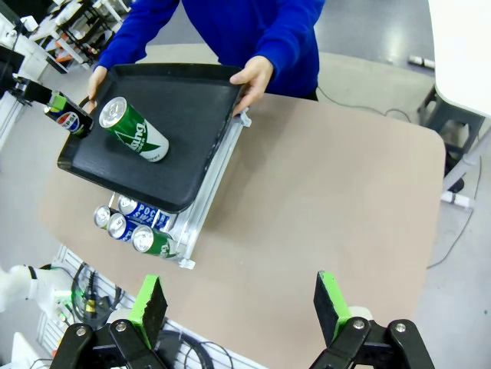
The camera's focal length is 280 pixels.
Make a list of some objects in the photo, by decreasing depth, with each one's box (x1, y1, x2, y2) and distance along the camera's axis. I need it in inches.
1. white table: [30, 0, 130, 69]; 74.2 in
2. metal can rack: [108, 111, 252, 269]; 24.4 in
3. blue can: [117, 195, 170, 229]; 21.2 in
4. blue can: [107, 213, 140, 241]; 20.2 in
5. green and white can: [131, 225, 179, 258]; 19.1 in
6. green and white can: [99, 97, 169, 162]; 14.8 in

